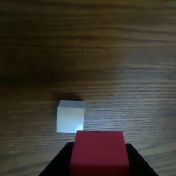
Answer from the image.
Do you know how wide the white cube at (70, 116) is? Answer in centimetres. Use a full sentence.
To grasp the white cube at (70, 116), the gripper must open about 2.7 cm.
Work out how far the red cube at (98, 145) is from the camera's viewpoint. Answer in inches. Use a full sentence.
The estimated depth of the red cube at (98, 145) from the camera is 3.3 in.
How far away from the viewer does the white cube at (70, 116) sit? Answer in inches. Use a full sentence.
The white cube at (70, 116) lies at roughly 6.8 in from the camera.
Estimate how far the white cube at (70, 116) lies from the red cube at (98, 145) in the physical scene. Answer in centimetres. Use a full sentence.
In the real scene, the red cube at (98, 145) and the white cube at (70, 116) are separated by 9.3 cm, point to point.
